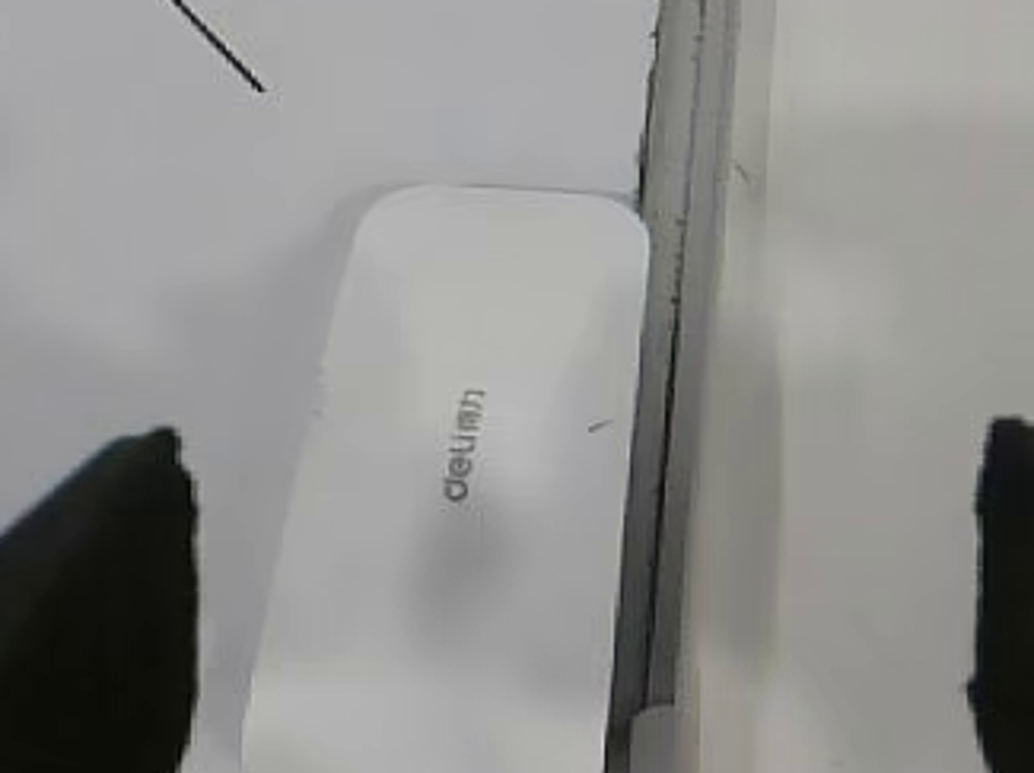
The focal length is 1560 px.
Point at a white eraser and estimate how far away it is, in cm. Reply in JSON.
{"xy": [453, 516], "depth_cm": 27.6}
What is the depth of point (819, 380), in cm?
33.8
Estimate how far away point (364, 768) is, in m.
0.256
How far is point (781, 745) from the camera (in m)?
0.295
